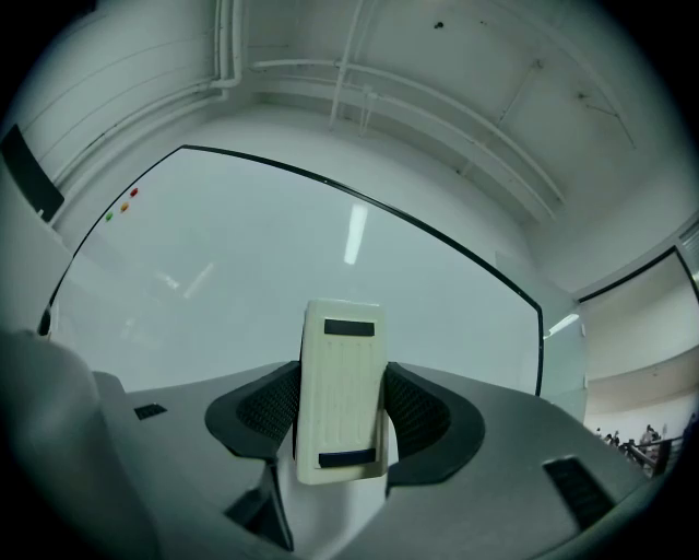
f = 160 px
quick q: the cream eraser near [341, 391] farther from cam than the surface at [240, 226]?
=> No
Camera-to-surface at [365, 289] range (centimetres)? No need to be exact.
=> Roughly 20 centimeters
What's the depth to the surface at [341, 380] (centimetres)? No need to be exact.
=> Roughly 8 centimeters
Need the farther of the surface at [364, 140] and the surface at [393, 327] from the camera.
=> The surface at [364, 140]
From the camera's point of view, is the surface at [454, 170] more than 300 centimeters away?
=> No
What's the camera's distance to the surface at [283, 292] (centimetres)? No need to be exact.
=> Roughly 19 centimeters
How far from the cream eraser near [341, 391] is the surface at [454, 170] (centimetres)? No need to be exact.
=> Roughly 206 centimeters
